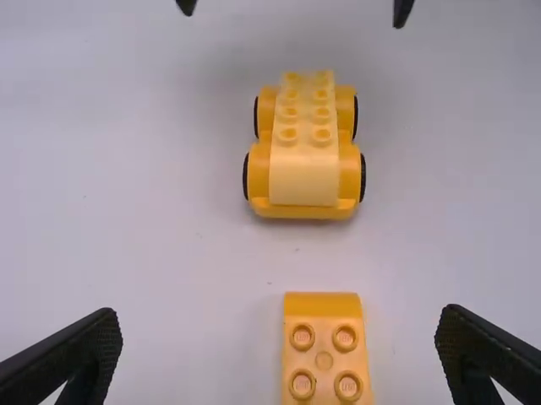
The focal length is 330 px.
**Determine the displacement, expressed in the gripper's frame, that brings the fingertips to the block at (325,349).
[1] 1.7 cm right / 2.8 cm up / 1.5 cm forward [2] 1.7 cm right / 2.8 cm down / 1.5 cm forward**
2

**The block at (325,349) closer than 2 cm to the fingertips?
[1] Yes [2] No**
2

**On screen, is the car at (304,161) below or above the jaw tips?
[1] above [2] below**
1

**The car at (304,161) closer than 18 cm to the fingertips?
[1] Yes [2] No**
1

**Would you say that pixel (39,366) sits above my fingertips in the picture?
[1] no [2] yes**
1

